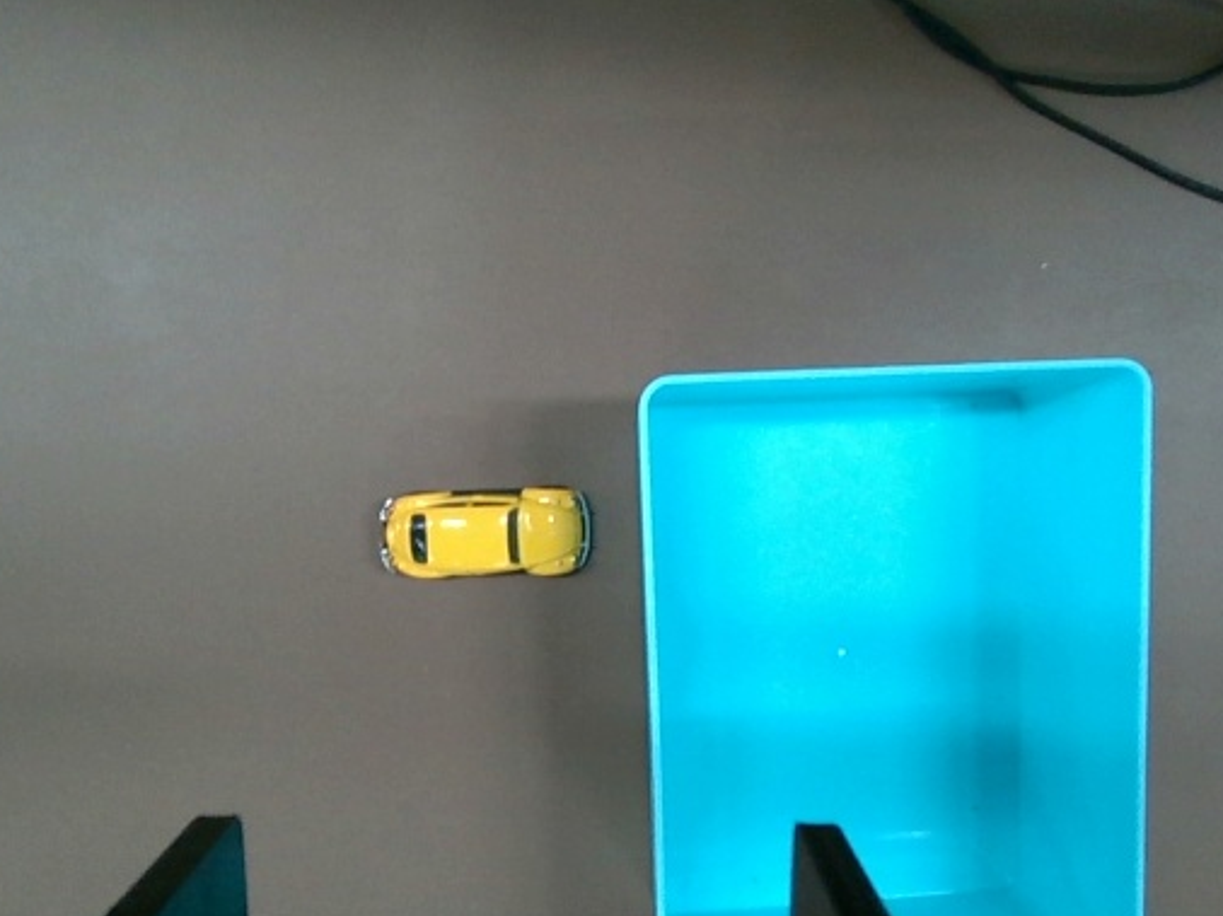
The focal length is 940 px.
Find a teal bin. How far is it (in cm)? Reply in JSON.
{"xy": [897, 554], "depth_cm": 53.4}
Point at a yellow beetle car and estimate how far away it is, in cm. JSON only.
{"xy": [503, 530], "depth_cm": 48.5}
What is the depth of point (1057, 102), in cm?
52.1
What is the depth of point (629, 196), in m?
0.512
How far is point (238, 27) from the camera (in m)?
0.494
